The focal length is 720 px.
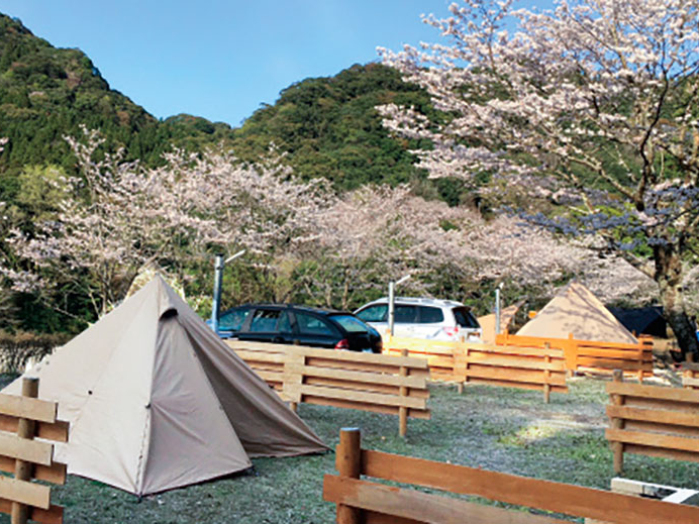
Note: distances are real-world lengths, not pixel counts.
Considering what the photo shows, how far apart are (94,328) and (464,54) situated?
33.8ft

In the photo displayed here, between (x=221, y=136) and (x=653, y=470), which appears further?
(x=221, y=136)

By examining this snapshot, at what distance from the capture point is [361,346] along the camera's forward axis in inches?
447

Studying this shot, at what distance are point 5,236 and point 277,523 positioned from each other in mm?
23232

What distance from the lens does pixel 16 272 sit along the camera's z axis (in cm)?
2294

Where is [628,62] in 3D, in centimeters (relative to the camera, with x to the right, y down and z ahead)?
(494, -355, 1327)

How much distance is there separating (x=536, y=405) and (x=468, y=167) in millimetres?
5648

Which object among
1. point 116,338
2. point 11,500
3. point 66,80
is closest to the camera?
point 11,500

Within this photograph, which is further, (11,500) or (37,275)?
(37,275)

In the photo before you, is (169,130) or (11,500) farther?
(169,130)

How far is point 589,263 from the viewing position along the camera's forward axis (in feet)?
106

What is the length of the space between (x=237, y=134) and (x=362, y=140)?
7.52 m

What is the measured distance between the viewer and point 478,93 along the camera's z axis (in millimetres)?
14694

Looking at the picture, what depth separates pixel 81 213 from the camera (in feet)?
72.9

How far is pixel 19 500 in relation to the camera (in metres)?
3.92

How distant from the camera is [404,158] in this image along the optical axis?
138ft

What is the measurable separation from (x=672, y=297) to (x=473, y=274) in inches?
673

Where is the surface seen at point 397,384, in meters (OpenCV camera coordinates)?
(0.54, 1.38, 8.22)

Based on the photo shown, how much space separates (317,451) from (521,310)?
2729 centimetres

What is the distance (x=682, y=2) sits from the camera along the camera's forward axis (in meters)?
13.0

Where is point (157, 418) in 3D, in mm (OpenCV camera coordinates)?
(-1546, 1259, 5731)

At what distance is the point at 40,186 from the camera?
28330mm

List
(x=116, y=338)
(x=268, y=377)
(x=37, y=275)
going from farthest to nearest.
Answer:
(x=37, y=275) > (x=268, y=377) > (x=116, y=338)
